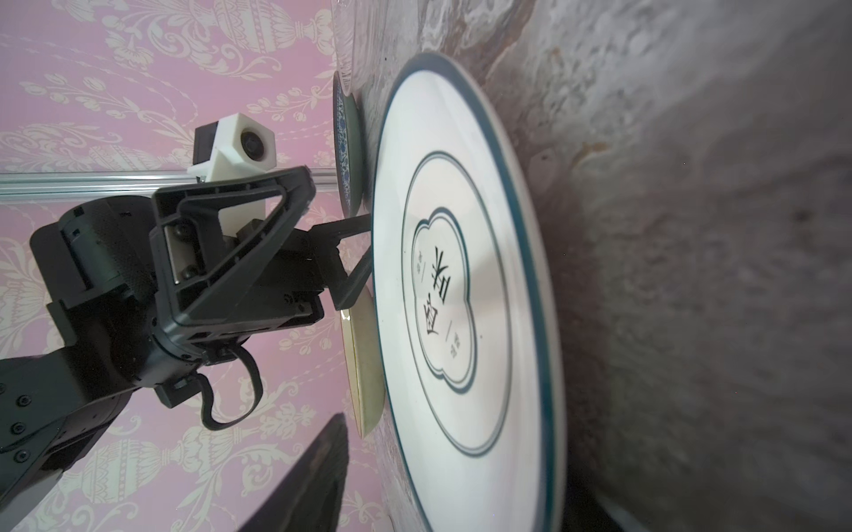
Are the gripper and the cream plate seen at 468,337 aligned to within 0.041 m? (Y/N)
Y.
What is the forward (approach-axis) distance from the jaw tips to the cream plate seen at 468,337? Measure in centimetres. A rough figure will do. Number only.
2
